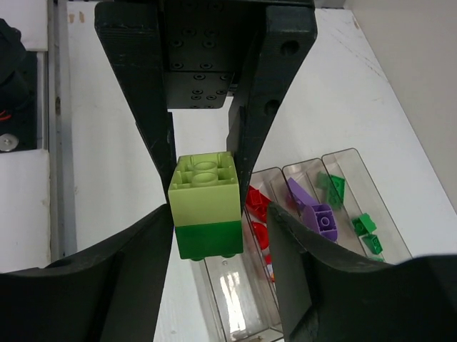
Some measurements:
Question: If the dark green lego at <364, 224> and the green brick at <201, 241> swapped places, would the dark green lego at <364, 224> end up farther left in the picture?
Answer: yes

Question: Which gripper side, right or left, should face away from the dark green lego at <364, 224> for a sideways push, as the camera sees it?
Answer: left

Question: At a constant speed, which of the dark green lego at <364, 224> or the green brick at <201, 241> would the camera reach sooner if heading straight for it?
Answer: the green brick

